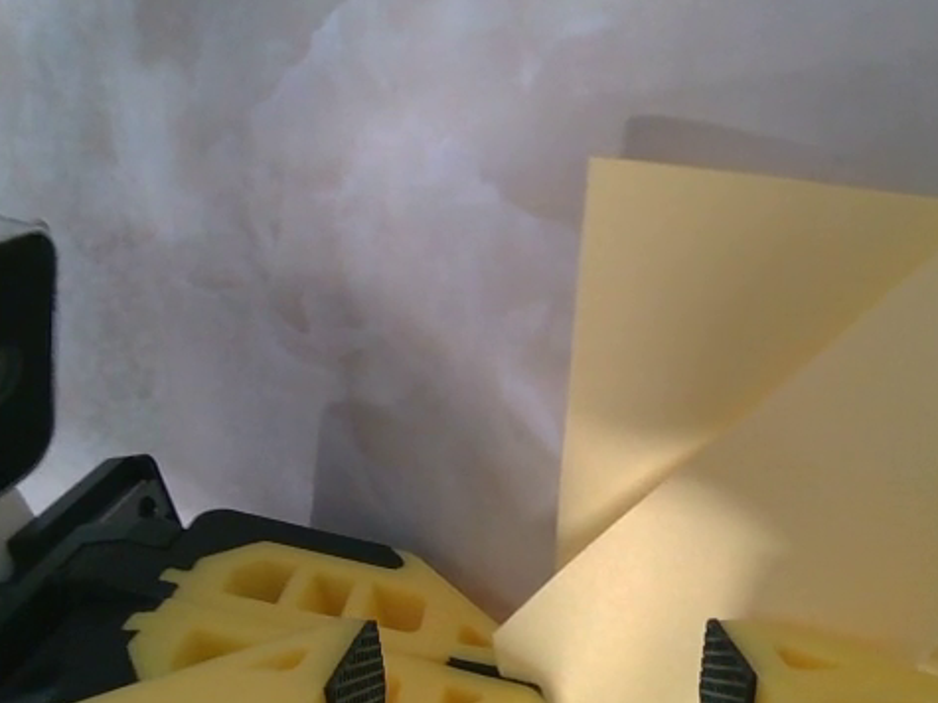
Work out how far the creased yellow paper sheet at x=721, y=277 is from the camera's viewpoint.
0.103 m
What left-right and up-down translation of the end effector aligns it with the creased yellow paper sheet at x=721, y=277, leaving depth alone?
right 0.024 m and up 0.038 m
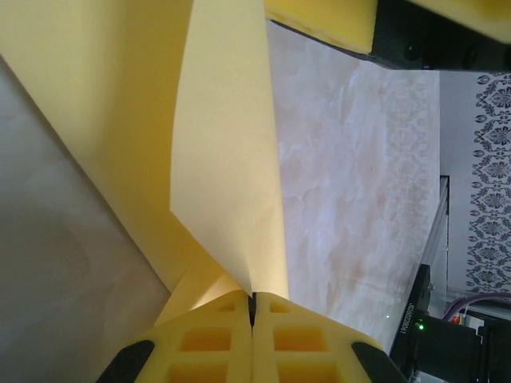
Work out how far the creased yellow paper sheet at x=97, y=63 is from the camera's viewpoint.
0.069 m
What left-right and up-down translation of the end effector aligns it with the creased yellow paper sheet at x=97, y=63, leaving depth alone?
left 0.035 m and up 0.068 m
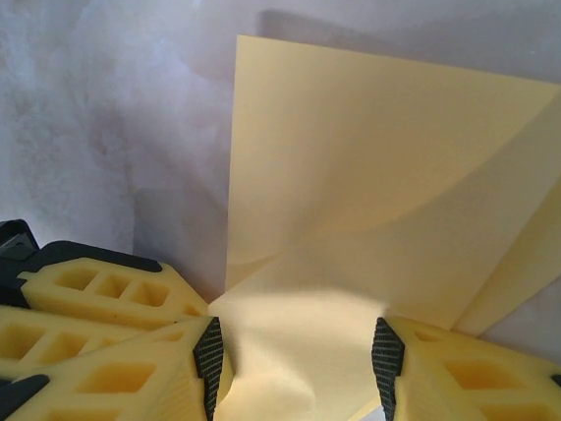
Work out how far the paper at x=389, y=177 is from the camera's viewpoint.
0.084 m
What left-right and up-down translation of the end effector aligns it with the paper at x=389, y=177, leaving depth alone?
right 0.019 m and up 0.038 m
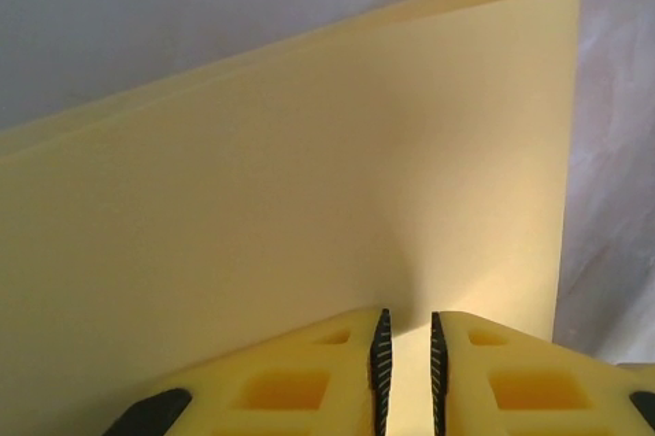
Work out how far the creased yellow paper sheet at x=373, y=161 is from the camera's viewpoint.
0.079 m
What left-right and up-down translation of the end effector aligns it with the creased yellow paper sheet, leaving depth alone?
left 0.005 m and up 0.034 m
